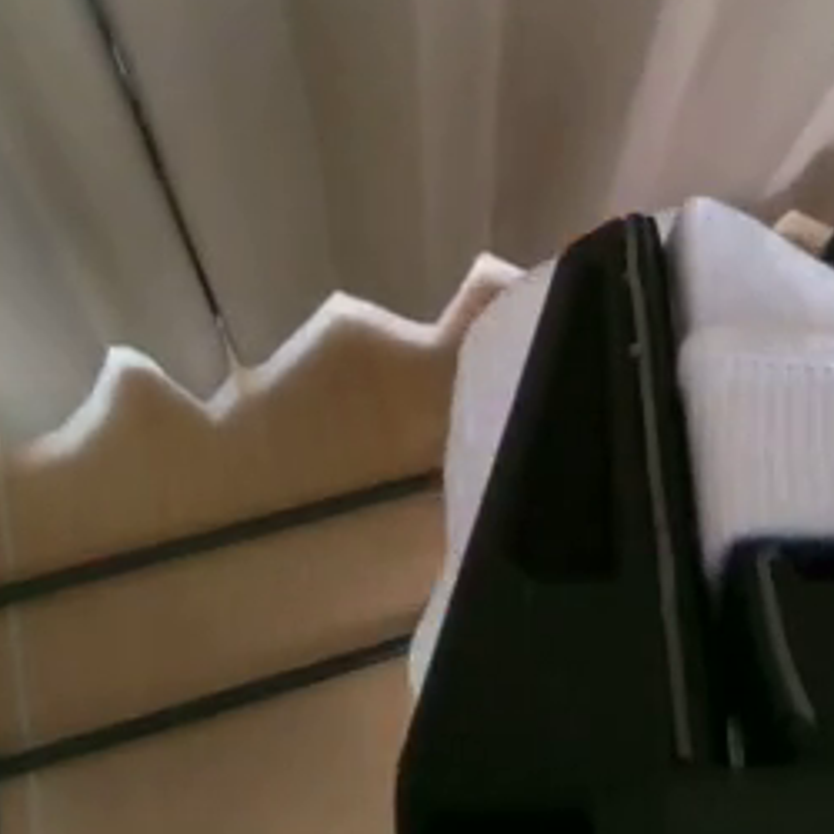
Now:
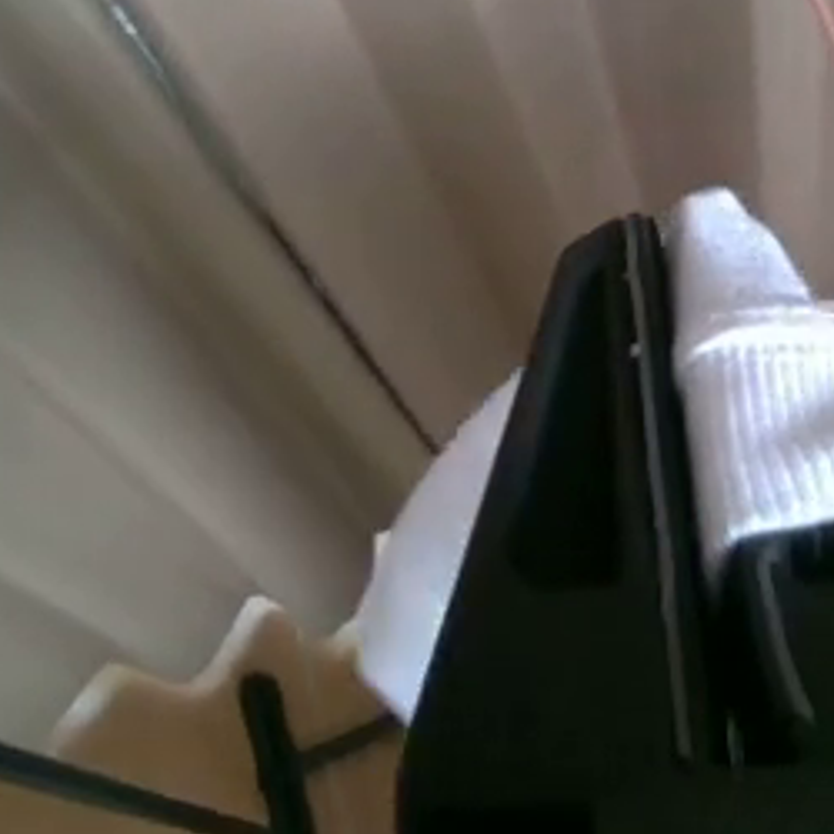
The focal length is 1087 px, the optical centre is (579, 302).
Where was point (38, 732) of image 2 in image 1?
out of view
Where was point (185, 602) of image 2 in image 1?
out of view
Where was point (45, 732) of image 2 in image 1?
out of view
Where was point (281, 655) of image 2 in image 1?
out of view
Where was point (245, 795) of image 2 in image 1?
out of view
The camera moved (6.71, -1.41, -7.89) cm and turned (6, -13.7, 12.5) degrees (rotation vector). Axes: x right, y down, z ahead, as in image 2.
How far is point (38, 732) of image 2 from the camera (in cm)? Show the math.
In image 1: out of view, so can't triangulate
Estimated depth ≈ 129.7 cm
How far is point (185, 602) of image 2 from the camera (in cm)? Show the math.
In image 1: out of view, so can't triangulate
Estimated depth ≈ 123.3 cm
